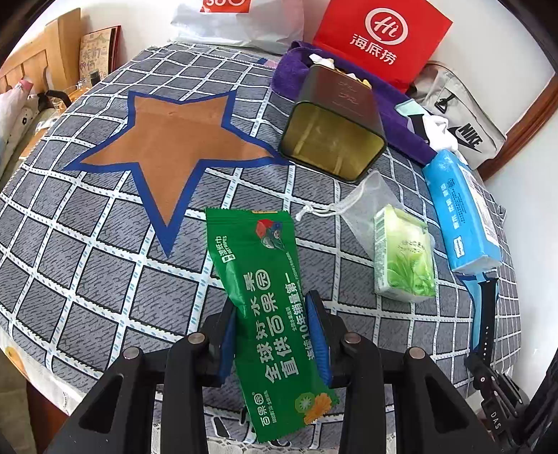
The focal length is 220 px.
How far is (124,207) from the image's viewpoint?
0.13 meters

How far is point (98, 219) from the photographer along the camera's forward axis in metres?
0.12

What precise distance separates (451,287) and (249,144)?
26.2 centimetres

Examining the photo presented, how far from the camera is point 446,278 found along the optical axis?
0.623ft

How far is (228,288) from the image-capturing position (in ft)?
0.33

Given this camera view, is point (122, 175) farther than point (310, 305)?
Yes

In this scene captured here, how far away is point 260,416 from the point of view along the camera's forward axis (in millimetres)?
75

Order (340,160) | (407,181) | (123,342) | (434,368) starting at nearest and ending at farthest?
(434,368) → (123,342) → (340,160) → (407,181)

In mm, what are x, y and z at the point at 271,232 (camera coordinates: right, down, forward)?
(-4, 3, 121)

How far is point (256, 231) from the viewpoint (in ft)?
0.38

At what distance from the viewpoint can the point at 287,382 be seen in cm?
8.7

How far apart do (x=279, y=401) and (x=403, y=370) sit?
5.9 centimetres

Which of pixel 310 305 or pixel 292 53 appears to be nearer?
pixel 310 305

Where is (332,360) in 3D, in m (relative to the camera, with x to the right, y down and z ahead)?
(0.019, 0.046, 0.066)

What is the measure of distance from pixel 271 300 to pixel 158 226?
0.09 meters

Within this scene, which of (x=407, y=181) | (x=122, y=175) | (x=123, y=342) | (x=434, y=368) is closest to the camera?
(x=434, y=368)

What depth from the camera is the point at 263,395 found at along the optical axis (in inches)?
3.17

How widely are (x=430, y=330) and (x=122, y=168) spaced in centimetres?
30.5

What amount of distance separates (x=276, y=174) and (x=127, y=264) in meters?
0.13

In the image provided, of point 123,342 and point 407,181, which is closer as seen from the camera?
point 123,342

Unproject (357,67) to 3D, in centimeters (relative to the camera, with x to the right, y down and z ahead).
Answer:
(15.9, -32.3, 33.9)

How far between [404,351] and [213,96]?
31.1 centimetres

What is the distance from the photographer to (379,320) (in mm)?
146
